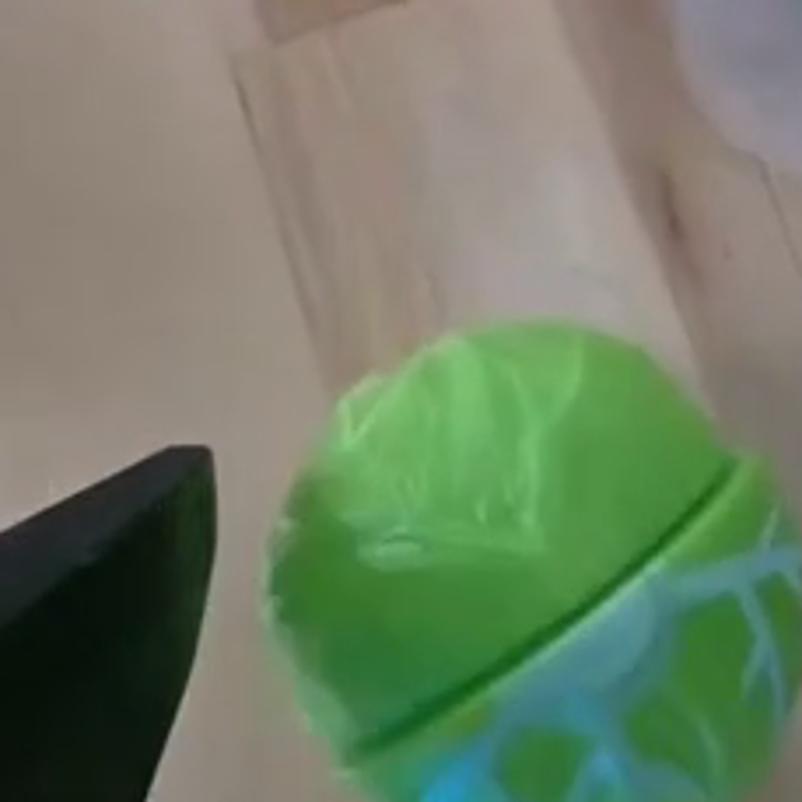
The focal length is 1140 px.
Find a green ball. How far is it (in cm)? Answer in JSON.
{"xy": [541, 576], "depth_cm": 9.2}
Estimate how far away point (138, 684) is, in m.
0.09
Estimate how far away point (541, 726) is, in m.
0.09
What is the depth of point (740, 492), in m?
0.10
